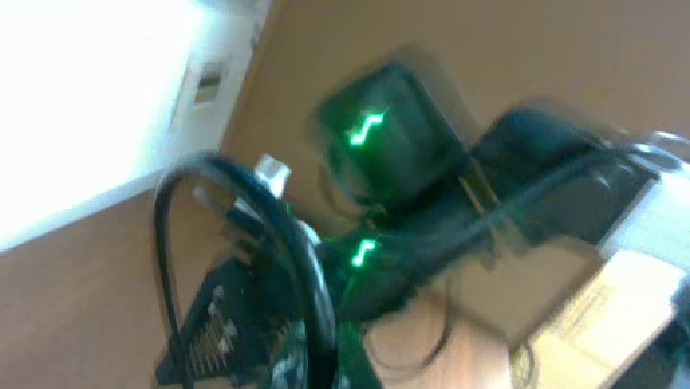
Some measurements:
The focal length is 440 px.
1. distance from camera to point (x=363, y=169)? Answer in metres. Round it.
About 0.23 m
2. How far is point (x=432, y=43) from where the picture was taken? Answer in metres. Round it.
About 0.82 m
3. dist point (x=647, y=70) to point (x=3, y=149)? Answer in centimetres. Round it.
About 95 cm
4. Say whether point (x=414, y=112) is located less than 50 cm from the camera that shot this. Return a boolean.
True
